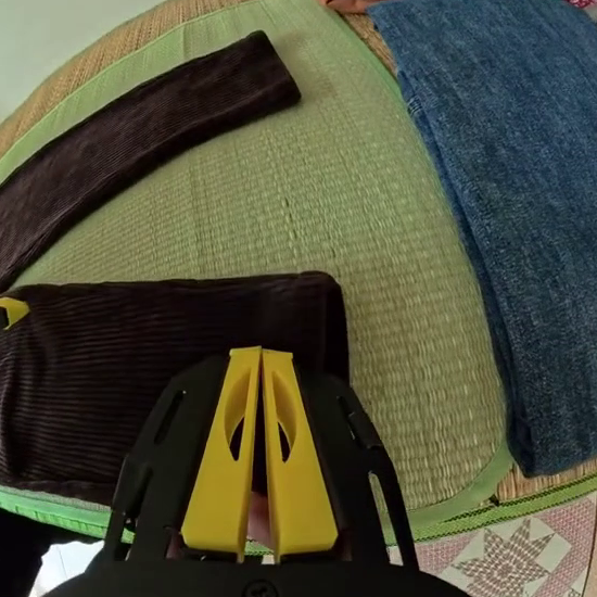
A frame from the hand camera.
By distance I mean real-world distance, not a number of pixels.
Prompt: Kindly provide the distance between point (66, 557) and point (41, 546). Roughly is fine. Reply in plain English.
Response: Roughly 62 cm in a straight line.

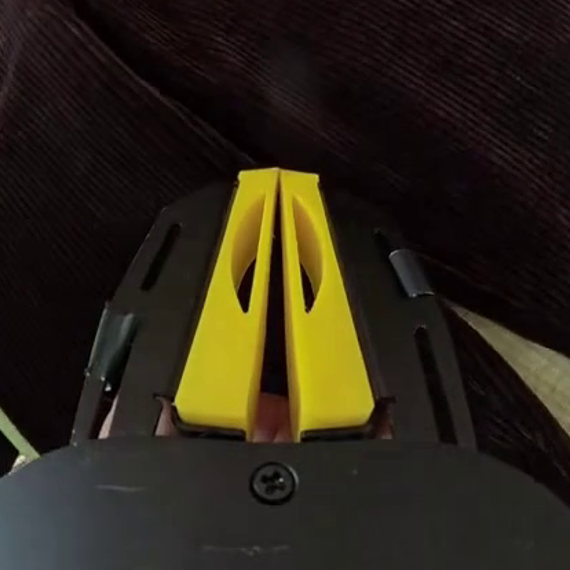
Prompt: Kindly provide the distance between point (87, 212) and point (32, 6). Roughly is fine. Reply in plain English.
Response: Roughly 16 cm in a straight line.

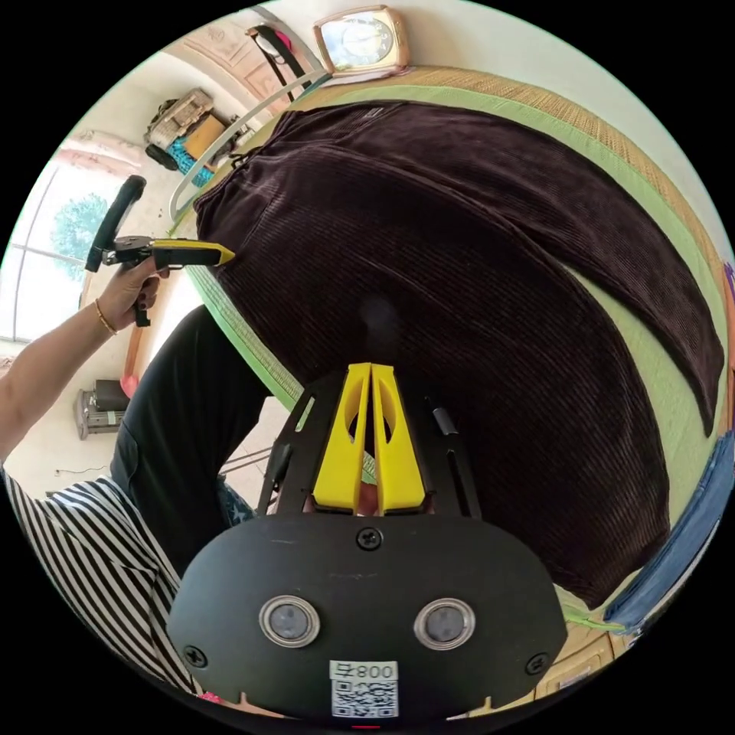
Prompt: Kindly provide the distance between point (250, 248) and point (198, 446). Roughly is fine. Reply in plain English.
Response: Roughly 28 cm in a straight line.

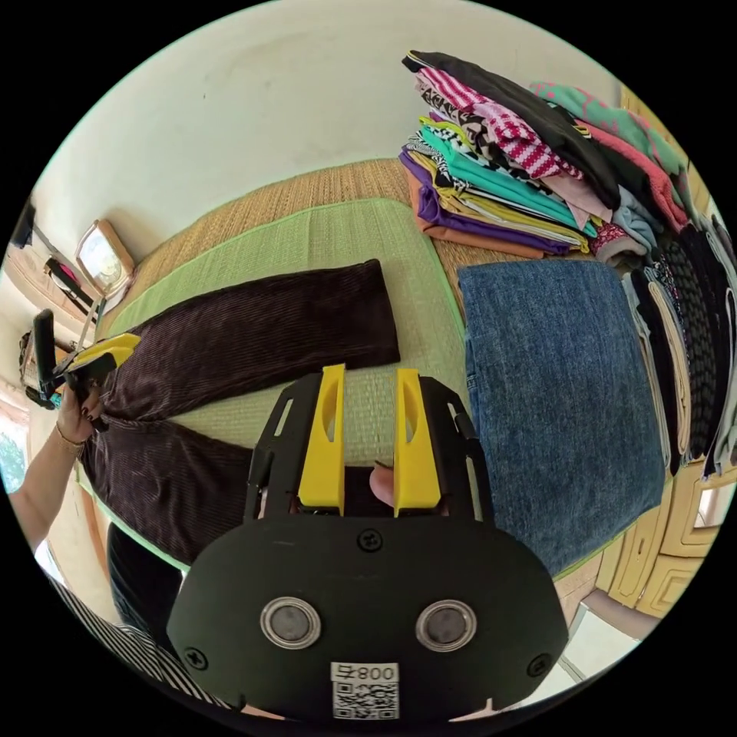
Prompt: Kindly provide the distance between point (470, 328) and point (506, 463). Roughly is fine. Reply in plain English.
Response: Roughly 13 cm in a straight line.

